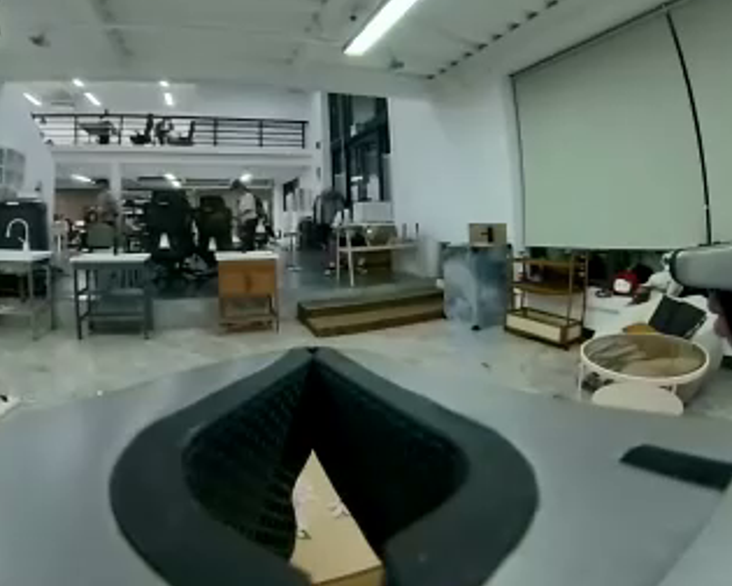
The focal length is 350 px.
The distance from the camera to the point at (375, 219) is 4.39 meters.
Measured from the camera, the point at (119, 322) is 3.23 meters away.
Of the two, the point at (38, 398) and the point at (154, 43), the farther is the point at (154, 43).
The camera's distance to the point at (154, 231) comes out to 3.52 meters.
Seen from the camera, the point at (438, 261) lies at a depth of 4.72 meters.
In camera coordinates, the point at (561, 354) has a depth of 2.82 meters.
